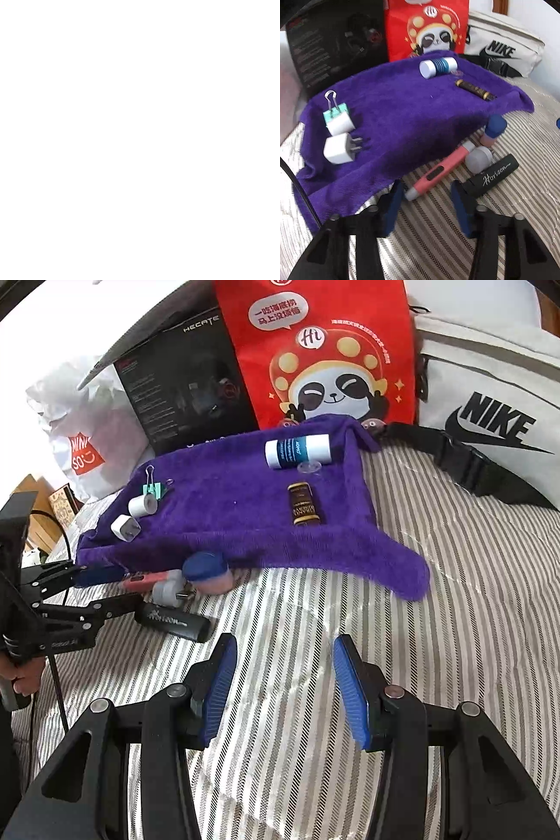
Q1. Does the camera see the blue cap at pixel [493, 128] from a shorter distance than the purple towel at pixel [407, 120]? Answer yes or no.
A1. Yes.

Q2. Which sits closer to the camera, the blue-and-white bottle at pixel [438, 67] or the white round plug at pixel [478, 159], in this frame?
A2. The white round plug, it seems.

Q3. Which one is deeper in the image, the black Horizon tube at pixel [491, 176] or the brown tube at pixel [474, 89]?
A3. The brown tube.

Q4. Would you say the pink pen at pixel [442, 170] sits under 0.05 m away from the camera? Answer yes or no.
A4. No.

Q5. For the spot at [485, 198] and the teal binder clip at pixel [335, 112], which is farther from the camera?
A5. The teal binder clip at pixel [335, 112] is the farther one.

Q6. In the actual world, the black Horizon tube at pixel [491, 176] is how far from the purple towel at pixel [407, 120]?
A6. 0.122 m or so.

